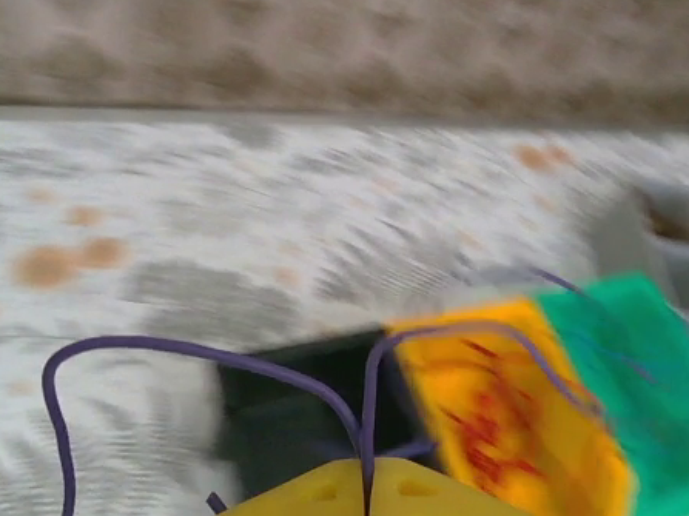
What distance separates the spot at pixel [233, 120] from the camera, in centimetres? Its depth is about 58.6 centimetres.
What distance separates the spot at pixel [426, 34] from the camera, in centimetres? Its depth is about 60.2 centimetres.
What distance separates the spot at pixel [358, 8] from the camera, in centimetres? Its depth is about 56.0 centimetres.
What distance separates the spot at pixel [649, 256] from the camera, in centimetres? Its depth is about 50.3 centimetres.
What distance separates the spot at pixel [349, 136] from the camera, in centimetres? Its depth is about 61.5 centimetres.
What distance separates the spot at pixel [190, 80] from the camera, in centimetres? Its depth is about 58.2 centimetres.
